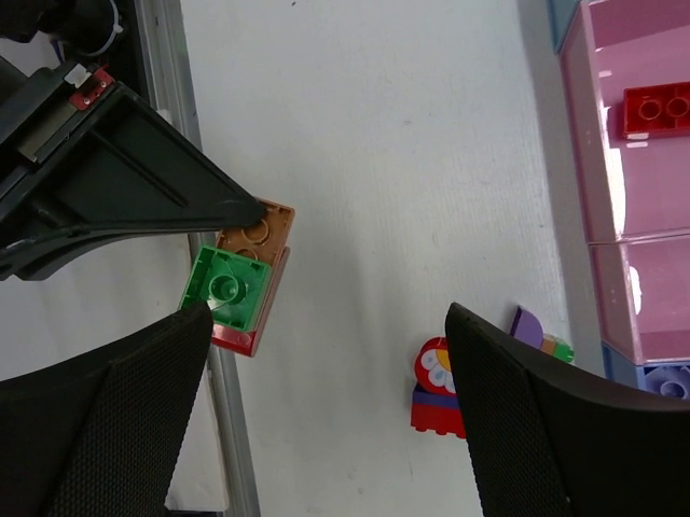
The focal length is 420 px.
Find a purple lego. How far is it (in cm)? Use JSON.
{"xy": [525, 329], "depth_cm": 31.0}
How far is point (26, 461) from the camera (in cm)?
6.4
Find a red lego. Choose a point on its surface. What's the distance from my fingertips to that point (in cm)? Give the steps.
Where the fingertips would meet: pixel (327, 311), depth ≈ 14.9 cm
Red lego: pixel (658, 110), depth ≈ 28.7 cm
Forward = object depth - fingertip depth = 28.7 - 14.9 = 13.8 cm
Right of the fingertips ≈ 22.1 cm
Down from the fingertips ≈ -12.3 cm
Total distance = √(forward² + right² + down²) = √(13.8² + 22.1² + (-12.3)²) = 28.8 cm
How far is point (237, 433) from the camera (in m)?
0.419
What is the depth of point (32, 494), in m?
0.068
